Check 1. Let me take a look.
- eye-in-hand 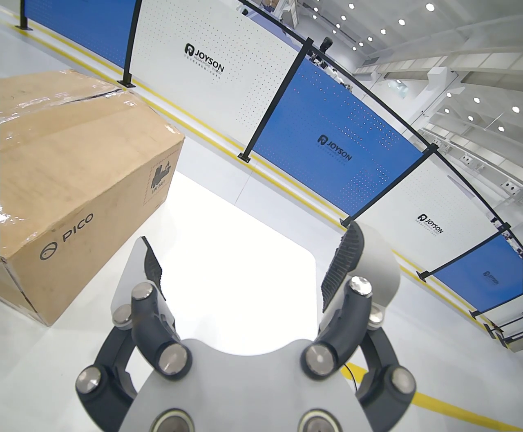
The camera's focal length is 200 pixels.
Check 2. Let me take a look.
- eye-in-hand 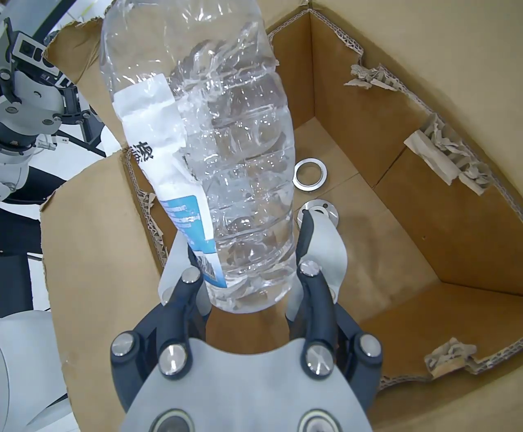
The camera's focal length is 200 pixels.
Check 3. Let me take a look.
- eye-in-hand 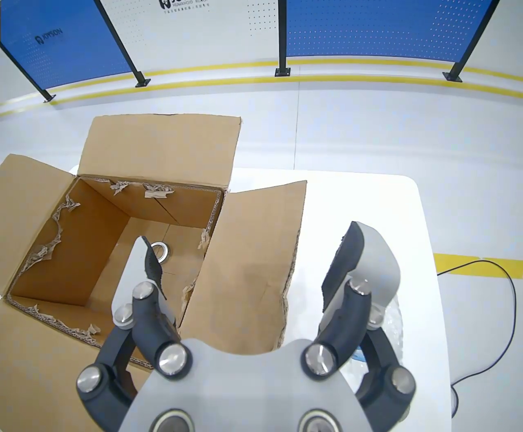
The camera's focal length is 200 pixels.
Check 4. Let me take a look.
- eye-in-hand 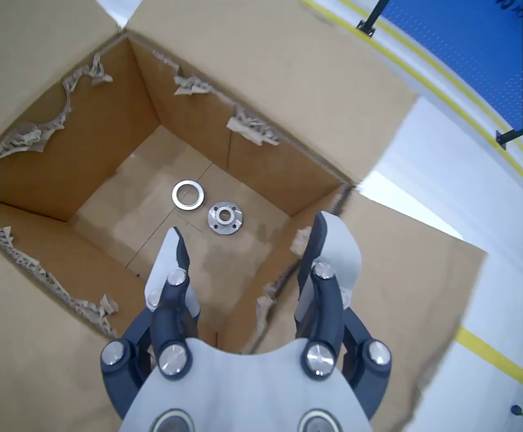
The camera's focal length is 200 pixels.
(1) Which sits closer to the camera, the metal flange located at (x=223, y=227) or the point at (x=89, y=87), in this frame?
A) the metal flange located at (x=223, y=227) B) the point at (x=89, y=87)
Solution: B) the point at (x=89, y=87)
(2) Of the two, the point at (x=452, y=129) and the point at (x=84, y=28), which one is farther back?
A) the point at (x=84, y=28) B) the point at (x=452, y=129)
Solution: B) the point at (x=452, y=129)
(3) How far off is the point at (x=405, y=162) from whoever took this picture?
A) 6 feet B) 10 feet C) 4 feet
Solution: C) 4 feet
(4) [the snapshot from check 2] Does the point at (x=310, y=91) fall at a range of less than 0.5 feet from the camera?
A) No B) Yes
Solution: A) No
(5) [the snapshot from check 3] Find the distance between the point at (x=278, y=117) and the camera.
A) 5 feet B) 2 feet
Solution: A) 5 feet
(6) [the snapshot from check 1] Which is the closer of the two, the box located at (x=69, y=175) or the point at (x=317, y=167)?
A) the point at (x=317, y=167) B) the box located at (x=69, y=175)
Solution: B) the box located at (x=69, y=175)
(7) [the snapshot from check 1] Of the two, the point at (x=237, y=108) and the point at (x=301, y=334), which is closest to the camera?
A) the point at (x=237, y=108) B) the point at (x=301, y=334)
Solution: B) the point at (x=301, y=334)
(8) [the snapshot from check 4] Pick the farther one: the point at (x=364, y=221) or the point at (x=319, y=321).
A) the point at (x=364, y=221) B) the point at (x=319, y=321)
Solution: A) the point at (x=364, y=221)
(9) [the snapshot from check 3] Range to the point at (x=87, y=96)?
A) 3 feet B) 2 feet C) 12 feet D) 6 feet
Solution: D) 6 feet
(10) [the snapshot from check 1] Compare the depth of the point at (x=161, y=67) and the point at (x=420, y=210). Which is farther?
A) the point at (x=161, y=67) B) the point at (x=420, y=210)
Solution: B) the point at (x=420, y=210)
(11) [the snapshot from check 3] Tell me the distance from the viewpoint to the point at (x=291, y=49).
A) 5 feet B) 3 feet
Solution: A) 5 feet
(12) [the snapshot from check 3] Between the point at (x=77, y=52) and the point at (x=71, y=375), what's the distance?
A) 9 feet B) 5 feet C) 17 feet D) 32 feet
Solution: A) 9 feet
